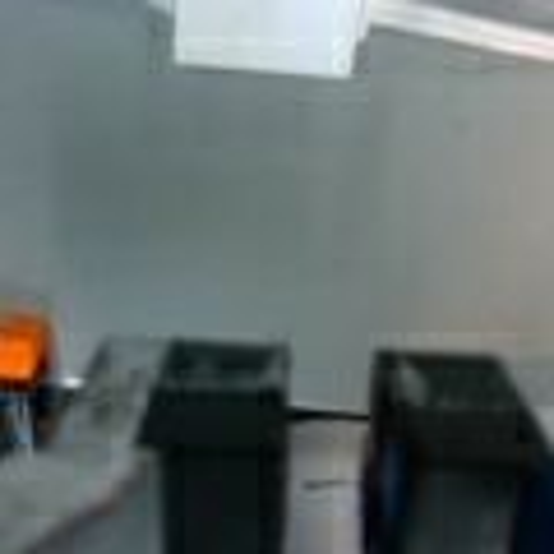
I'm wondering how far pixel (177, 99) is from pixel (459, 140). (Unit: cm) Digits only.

8.3

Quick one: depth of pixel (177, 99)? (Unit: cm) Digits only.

19.9

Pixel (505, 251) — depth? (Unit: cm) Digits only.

22.4

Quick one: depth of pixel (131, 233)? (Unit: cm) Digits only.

21.7

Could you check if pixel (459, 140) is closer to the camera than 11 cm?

No

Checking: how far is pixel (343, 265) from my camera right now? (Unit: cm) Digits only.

22.4

